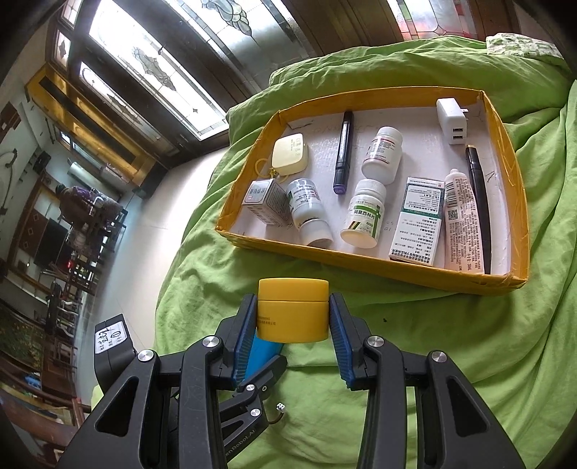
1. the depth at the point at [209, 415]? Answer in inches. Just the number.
1.7
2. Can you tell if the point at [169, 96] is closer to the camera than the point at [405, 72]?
no
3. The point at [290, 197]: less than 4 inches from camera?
no
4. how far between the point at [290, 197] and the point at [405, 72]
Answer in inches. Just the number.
9.8
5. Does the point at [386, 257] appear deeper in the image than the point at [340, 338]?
yes
